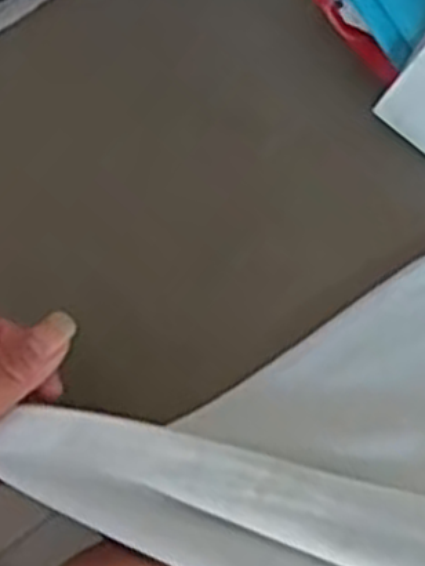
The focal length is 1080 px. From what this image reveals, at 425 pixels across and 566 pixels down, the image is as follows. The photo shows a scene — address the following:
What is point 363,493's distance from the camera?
466mm

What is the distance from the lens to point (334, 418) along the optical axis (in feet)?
1.668

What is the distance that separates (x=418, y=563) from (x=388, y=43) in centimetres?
27.5

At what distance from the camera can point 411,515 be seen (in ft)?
1.537

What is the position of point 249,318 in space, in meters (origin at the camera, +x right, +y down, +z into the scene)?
(0.018, 0.017, 0.534)

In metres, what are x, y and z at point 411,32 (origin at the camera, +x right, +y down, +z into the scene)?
(0.108, -0.136, 0.572)

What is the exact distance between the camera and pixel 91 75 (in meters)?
0.637

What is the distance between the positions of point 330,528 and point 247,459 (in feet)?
0.149

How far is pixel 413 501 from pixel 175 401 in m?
0.122

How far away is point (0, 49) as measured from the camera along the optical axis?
63.1 cm

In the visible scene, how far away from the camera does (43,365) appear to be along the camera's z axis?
0.444 m

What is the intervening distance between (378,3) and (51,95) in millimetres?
197

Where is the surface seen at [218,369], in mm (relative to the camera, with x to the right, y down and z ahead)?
(3, 41, 526)

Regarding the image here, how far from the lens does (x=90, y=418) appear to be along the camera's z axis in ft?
1.495

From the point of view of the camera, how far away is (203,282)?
540 mm

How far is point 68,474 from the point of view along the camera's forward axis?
0.453 m
